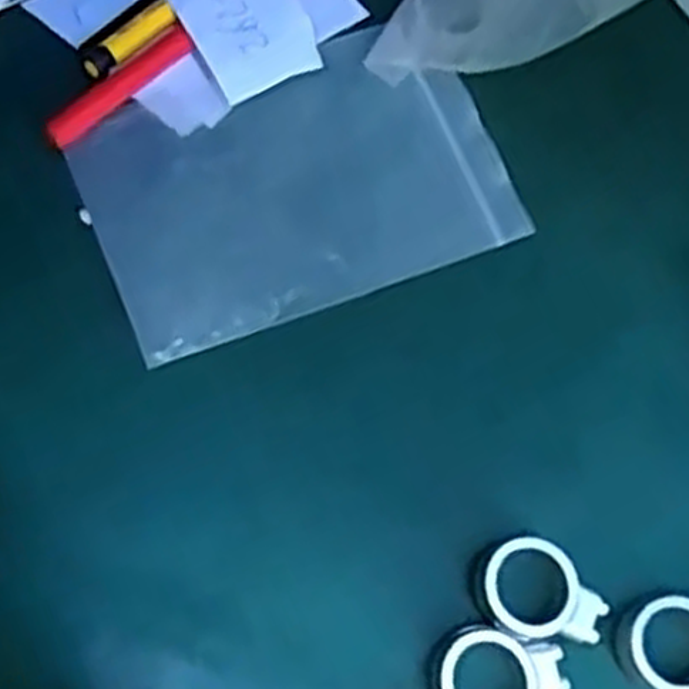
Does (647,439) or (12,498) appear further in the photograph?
(647,439)

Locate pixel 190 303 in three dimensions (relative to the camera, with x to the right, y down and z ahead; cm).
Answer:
(-4.5, -1.2, 31.3)

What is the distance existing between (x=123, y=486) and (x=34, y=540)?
2.8 cm

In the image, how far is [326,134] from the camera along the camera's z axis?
0.334 meters

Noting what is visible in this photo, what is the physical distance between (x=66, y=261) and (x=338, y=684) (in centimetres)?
14.0

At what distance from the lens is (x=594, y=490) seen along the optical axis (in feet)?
1.065

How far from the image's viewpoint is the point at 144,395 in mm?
307

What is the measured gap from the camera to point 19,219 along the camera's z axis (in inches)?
12.32

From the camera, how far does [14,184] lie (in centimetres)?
31.5

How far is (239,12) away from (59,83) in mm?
60

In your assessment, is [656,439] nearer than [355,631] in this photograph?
No

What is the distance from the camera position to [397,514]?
0.311 metres

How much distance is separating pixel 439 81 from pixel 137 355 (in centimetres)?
12.7

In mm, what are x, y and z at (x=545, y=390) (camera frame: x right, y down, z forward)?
(58, 13, 332)

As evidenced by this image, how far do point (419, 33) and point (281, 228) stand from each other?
0.255 feet

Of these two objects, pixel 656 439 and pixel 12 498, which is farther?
pixel 656 439

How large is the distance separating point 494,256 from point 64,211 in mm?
130

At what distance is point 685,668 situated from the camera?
309mm

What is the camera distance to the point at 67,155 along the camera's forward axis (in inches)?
12.47

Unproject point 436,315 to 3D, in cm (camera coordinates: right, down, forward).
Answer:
(2.6, -0.9, 32.9)

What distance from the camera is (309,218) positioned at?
0.325m
